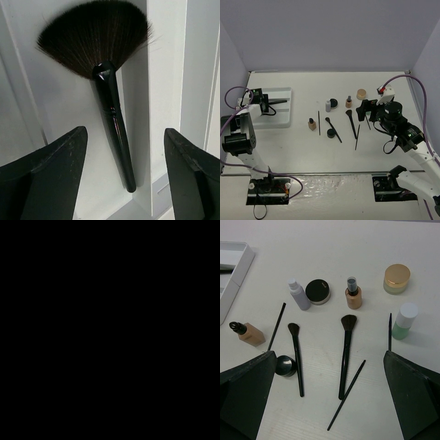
### what is distance of the black fan brush at [95, 38] to the camera
14.2 centimetres

### Between the spot at pixel [160, 20] and the spot at pixel [73, 79], which is at greater depth?
The spot at pixel [160, 20]

### Where along the depth axis is the spot at pixel [167, 82], counting from the camera?
22.2 centimetres

### If you measured from the camera, would the spot at pixel [160, 48] or the spot at pixel [182, 75] be closer?
The spot at pixel [160, 48]

